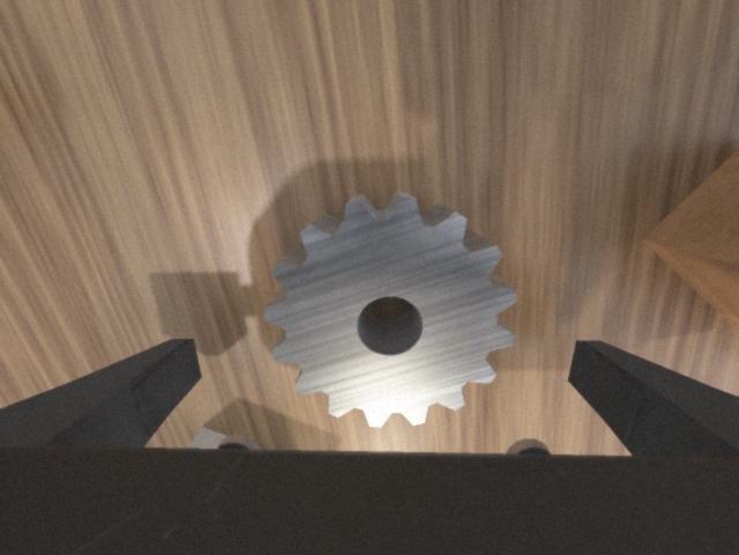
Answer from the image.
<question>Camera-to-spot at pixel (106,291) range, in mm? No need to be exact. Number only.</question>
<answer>96</answer>
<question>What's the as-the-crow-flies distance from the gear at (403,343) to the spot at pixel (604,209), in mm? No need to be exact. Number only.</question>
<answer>66</answer>
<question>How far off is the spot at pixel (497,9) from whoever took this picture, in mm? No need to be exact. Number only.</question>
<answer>72</answer>
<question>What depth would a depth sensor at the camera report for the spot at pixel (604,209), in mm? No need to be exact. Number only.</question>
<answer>86</answer>
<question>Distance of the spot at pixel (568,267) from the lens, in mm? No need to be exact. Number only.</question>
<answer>91</answer>
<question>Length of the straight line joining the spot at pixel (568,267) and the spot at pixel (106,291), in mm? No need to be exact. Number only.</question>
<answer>138</answer>
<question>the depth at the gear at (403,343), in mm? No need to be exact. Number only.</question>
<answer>81</answer>
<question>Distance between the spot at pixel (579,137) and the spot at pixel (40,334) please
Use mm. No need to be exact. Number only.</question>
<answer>169</answer>
